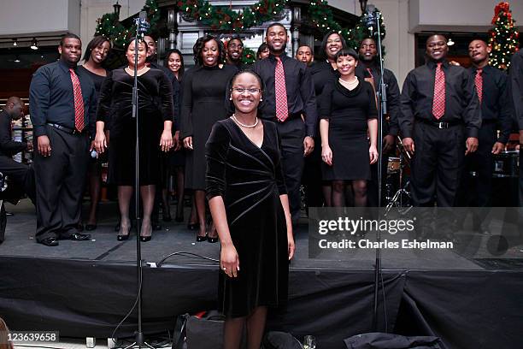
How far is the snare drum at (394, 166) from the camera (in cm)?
612.1
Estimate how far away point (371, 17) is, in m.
2.607
